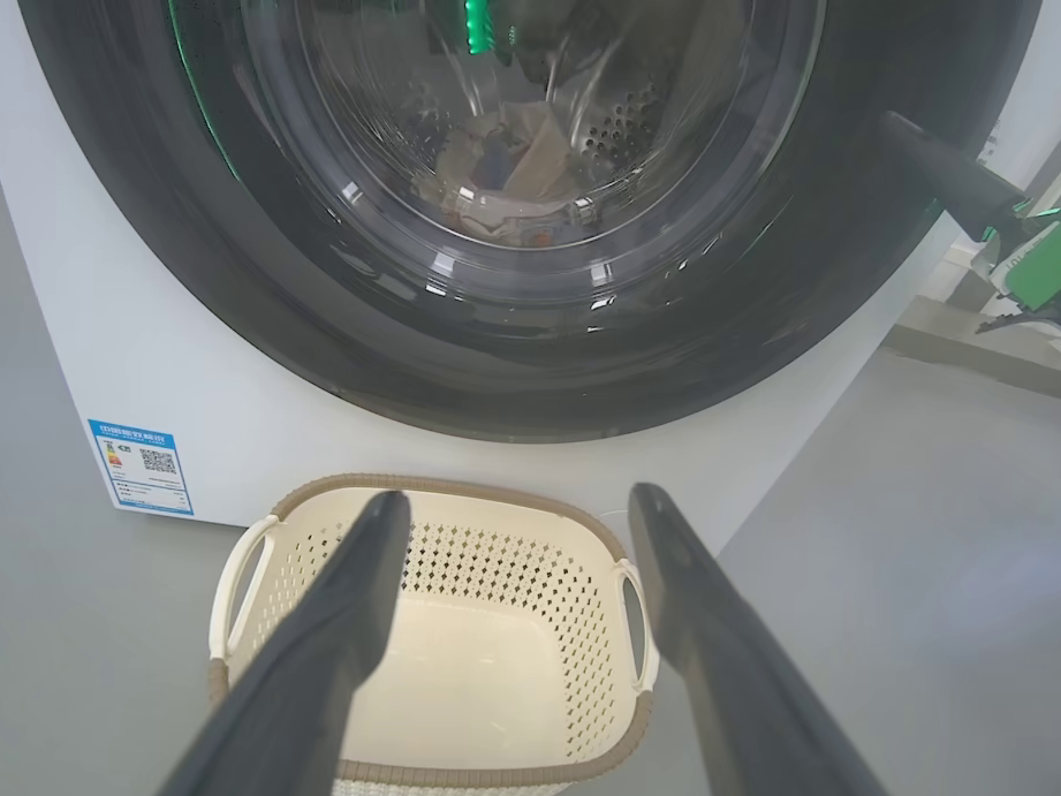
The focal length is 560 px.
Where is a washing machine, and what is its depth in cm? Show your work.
Position in the image: (404, 266)
Opposite edges: (31, 274), (926, 274)
Size in the image = 926 - 31 = 895 px
Physical size: about 57.3 cm
Distance = focal length * physical size / size in the image = 560 * 57.3 / 895 = 35.9 cm
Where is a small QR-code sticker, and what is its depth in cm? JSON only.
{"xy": [138, 450], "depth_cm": 45.0}
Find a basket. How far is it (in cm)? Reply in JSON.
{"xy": [502, 700], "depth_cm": 47.7}
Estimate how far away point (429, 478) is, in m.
0.468
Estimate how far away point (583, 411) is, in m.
0.367
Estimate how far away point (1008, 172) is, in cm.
30.9
